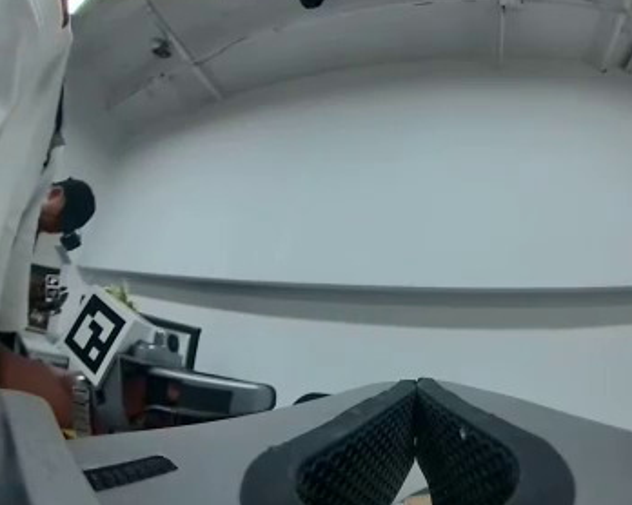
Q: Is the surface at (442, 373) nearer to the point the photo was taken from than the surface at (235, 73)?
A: Yep.
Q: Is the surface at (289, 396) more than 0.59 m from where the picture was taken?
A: Yep.
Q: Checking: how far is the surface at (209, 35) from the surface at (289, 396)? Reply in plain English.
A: About 2.47 m apart.
